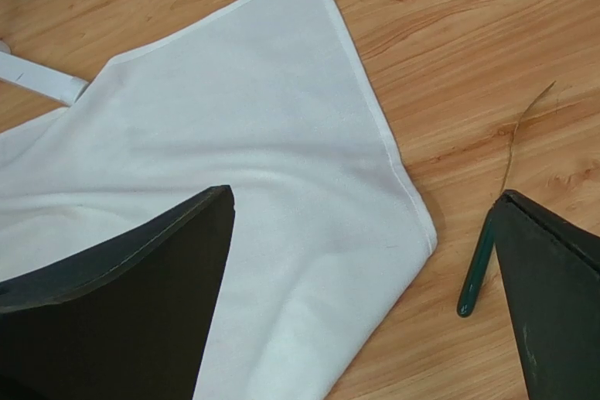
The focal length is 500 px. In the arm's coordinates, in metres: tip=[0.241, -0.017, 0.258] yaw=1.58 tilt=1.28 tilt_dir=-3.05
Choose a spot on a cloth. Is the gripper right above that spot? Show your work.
Cloth: pixel (235, 105)
Going straight down, the gripper lands at: (449, 289)
Offset right in the image ≈ -0.191 m
Offset up in the image ≈ 0.174 m
Image right, in the arm's axes = (cos(yaw), sin(yaw)) = (cos(1.58), sin(1.58)) = (-0.009, 1.000)
Image up, in the arm's axes = (-sin(yaw), cos(yaw)) = (-1.000, -0.009)
Move = offset right * image right + offset up * image up = -0.191 * (-0.009, 1.000) + 0.174 * (-1.000, -0.009) = (-0.172, -0.193) m
Target = tip + move = (0.241, -0.017) + (-0.172, -0.193) = (0.069, -0.210) m
Distance to move = sqrt((-0.172)^2 + (-0.193)^2) = 0.259 m
Lined up (within 0.02 m)? 0.259 >= 0.02, so no
